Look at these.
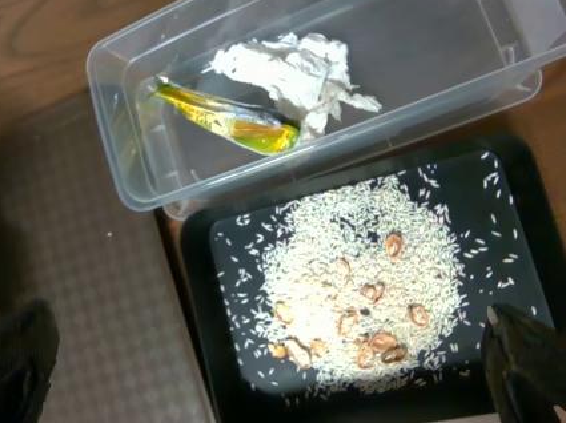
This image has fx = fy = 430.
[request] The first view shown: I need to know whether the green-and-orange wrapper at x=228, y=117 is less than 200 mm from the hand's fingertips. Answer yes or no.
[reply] no
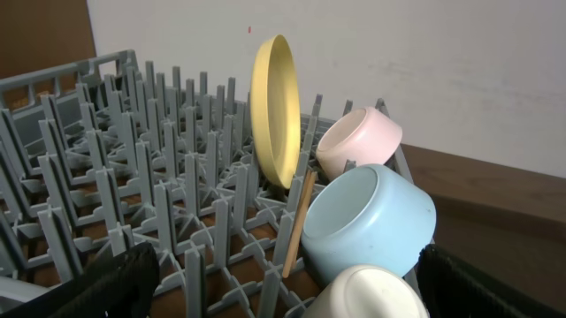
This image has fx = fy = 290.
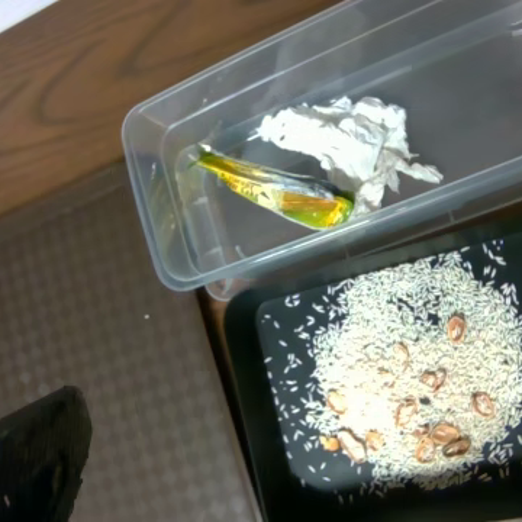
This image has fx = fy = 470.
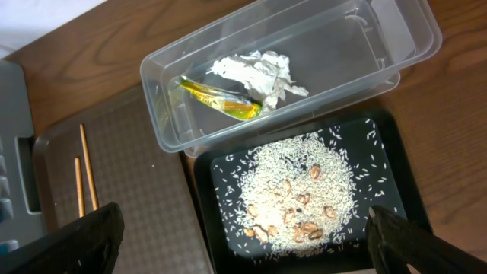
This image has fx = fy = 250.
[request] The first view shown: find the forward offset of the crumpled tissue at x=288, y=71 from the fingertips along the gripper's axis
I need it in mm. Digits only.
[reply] 284
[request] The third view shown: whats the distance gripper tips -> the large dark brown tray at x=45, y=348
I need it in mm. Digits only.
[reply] 430
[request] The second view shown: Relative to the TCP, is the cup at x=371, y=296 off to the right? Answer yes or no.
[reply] yes
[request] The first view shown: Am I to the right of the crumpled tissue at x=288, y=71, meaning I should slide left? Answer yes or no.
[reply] no
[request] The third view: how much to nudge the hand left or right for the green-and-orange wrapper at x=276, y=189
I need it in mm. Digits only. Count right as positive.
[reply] -32
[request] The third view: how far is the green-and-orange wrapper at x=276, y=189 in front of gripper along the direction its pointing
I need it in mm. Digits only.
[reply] 284
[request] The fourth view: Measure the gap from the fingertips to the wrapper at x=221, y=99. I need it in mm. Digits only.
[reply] 286
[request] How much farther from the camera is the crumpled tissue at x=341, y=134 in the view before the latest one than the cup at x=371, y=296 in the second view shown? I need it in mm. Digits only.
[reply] 188
